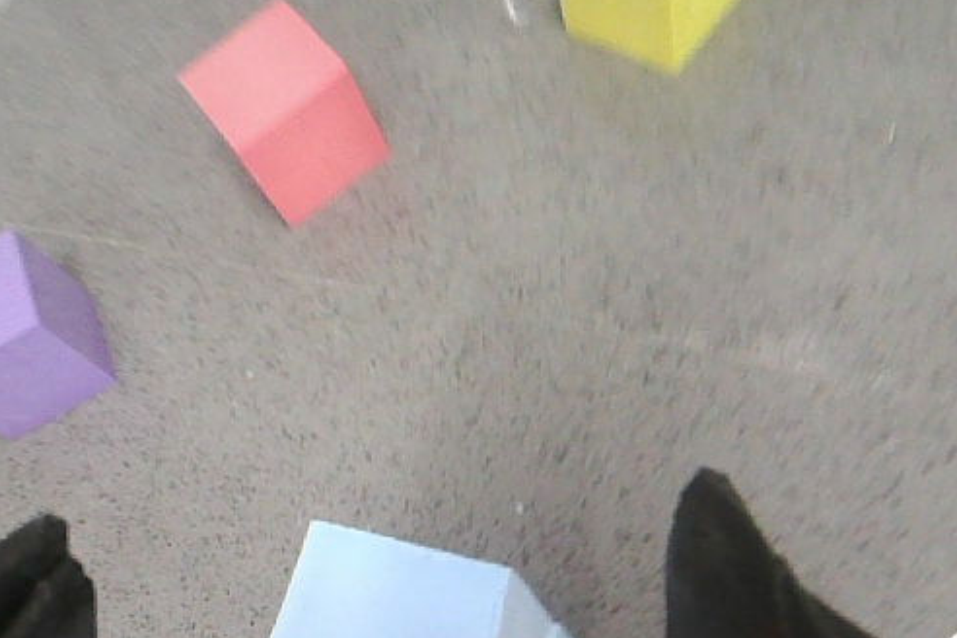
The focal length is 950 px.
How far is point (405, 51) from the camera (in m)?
0.494
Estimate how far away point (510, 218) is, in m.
0.429
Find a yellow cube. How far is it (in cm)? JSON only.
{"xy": [646, 6], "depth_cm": 40.9}
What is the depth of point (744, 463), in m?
0.349
